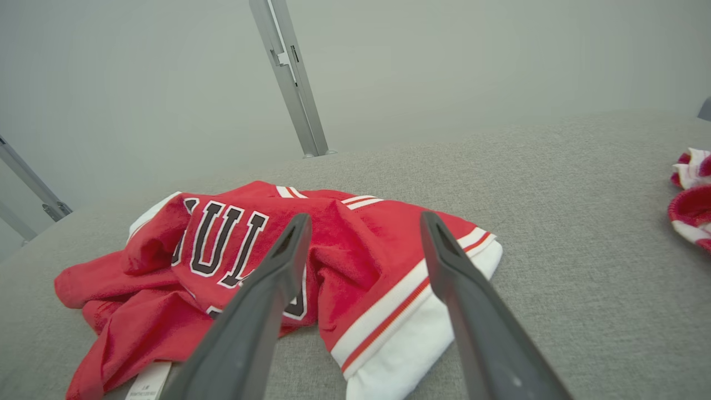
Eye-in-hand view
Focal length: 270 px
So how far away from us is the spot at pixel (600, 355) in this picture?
Its depth is about 142 millimetres.

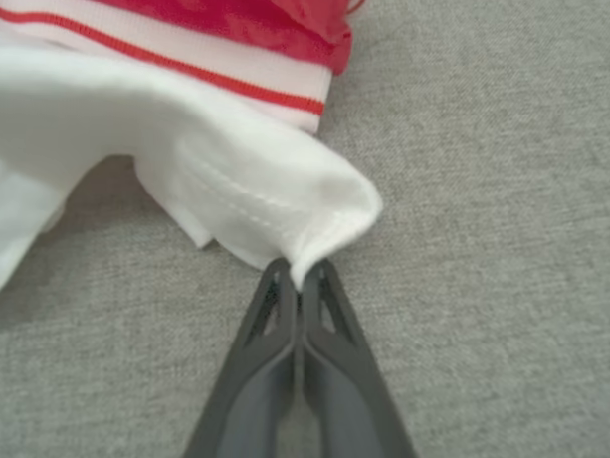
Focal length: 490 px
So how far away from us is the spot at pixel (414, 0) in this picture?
Its depth is about 168 millimetres.

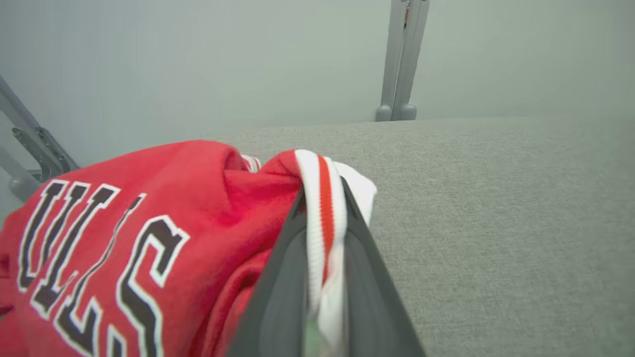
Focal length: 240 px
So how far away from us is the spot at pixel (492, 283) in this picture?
Its depth is about 152 millimetres.

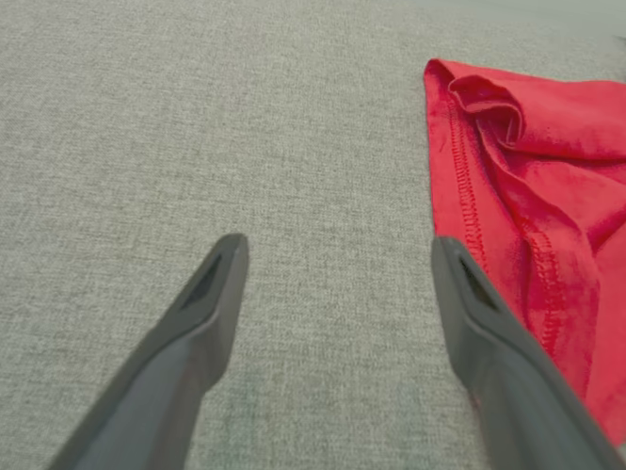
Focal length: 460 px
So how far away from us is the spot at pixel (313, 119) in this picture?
Its depth is about 216 millimetres.

